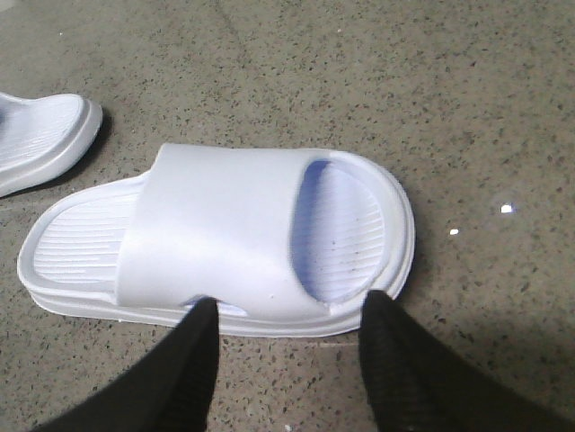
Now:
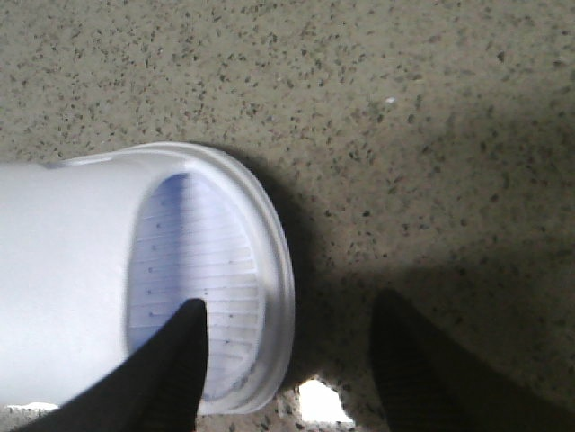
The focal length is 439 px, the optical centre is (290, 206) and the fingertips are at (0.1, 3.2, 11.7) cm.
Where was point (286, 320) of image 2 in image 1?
[407, 245]
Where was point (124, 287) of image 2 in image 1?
[288, 228]
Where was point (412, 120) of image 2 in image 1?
[496, 142]
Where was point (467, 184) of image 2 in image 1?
[538, 181]
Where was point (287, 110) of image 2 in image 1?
[399, 137]
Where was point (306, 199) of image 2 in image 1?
[412, 192]
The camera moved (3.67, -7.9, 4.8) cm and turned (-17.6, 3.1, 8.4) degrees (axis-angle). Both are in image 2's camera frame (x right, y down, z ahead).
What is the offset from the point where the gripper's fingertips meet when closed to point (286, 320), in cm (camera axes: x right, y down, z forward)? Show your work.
In image 1: (407, 245)
Lens distortion: small
Corrected for the turn = (407, 245) rotated by (17.6, -3.1, -8.4) degrees = (379, 93)
Disparity in y = 93 - 320 = -227 px
Pixels from centre = 93 - 206 = -113 px
Depth = (focal length × move down - pixels from centre × move ahead) / disparity = (439 × (-7.9) - (-113) × 4.8) / (-227) = (-3468.1 - (-542.4)) / (-227) = -2925.7 / (-227) = 12.9 cm
Right of the camera = (x - centre x) × depth / focal length = (286 - 290) × 12.9 / 439 = -0.1 cm
Down from the camera = (y - centre y) × depth / focal length = (320 - 206) × 12.9 / 439 = 3.3 cm
Offset = (right, down, depth) - fingertips = (-0.1, 3.3, 12.9) - (0.1, 3.2, 11.7) = (-0.2, 0.1, 1.2) cm
Between the fingers? maybe
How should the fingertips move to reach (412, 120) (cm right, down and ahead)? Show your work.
In image 1: (496, 142)
Lens distortion: small
Corrected for the turn = (496, 142) rotated by (17.6, -3.1, -8.4) degrees = (465, -35)
Disparity in y = -35 - 120 = -155 px
Pixels from centre = -35 - 206 = -241 px
Depth = (focal length × move down - pixels from centre × move ahead) / disparity = (439 × (-7.9) - (-241) × 4.8) / (-155) = (-3468.1 - (-1156.8)) / (-155) = -2311.3 / (-155) = 14.9 cm
Right of the camera = (x - centre x) × depth / focal length = (412 - 290) × 14.9 / 439 = 4.1 cm
Down from the camera = (y - centre y) × depth / focal length = (120 - 206) × 14.9 / 439 = -2.9 cm
Offset = (right, down, depth) - fingertips = (4.1, -2.9, 14.9) - (0.1, 3.2, 11.7) = (4.0, -6.1, 3.2) cm
Between the fingers? no
